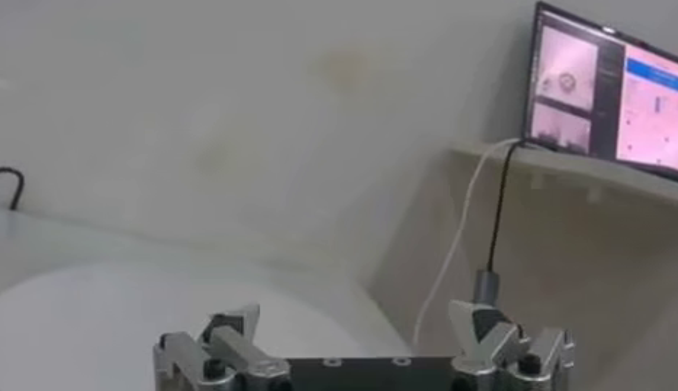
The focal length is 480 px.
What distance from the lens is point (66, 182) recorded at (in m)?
0.682

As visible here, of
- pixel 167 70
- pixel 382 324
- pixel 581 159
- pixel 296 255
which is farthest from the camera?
pixel 296 255

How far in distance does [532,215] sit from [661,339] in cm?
41.6

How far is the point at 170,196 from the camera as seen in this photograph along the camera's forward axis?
721 millimetres

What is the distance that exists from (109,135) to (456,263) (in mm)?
595

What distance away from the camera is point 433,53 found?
2.575 ft

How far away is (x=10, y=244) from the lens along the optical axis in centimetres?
54.8

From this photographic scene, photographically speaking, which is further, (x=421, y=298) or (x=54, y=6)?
(x=421, y=298)

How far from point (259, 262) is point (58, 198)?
0.302 metres

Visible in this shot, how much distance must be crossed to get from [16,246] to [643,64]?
3.248ft

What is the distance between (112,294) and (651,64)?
0.917 m

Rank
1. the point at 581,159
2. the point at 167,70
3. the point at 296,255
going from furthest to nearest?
the point at 296,255 > the point at 167,70 > the point at 581,159

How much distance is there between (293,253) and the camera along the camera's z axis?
2.562 feet

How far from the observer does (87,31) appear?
65.5 cm

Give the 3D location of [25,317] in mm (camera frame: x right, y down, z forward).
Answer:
(-243, 94, 367)

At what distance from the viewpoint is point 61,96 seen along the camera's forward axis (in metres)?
0.664

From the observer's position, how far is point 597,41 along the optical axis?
0.809m

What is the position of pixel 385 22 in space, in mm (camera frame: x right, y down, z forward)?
(73, -271, 758)

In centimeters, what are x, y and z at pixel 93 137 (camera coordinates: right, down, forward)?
(-35.1, -8.3, 68.2)

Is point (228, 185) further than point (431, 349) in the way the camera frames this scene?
No

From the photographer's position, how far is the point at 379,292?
827 millimetres

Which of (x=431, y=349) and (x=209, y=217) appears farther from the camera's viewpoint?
(x=431, y=349)

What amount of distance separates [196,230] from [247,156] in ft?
0.453
